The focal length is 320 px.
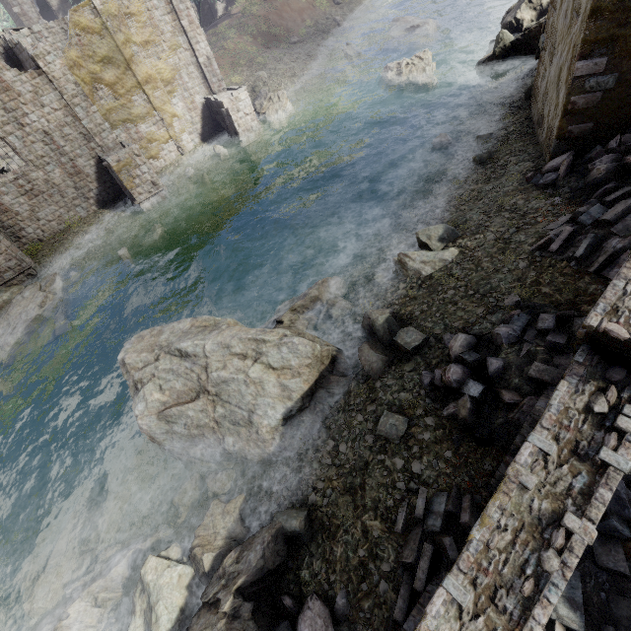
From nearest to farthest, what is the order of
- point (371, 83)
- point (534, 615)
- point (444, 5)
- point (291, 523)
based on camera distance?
point (534, 615) < point (291, 523) < point (371, 83) < point (444, 5)

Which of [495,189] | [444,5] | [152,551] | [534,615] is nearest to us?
[534,615]

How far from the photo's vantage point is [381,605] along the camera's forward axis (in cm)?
564

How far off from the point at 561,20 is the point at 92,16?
25008 mm

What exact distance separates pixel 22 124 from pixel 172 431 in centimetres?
2240

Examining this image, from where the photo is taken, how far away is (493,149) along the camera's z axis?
13.9m

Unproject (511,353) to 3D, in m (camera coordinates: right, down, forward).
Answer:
(4.26, 0.83, 6.87)

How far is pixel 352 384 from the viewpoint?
30.2 feet

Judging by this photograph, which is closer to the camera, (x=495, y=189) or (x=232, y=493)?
(x=232, y=493)

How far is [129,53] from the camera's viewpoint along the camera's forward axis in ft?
68.6

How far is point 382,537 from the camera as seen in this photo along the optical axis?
20.7 feet

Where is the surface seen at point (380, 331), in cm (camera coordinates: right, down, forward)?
(189, 47, 921)

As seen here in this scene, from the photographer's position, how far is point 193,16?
22.4 meters

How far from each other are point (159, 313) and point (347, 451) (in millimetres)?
13226

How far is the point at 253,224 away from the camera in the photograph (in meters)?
19.6

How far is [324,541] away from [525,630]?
4.29 m

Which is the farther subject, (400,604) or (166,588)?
(166,588)

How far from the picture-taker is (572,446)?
13.1ft

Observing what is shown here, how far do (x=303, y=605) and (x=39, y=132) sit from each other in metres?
27.9

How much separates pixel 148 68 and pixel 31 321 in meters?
18.5

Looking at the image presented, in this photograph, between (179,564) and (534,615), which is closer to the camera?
(534,615)

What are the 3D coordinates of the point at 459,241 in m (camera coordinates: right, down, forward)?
(4.89, -2.52, 10.69)

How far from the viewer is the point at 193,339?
977 centimetres
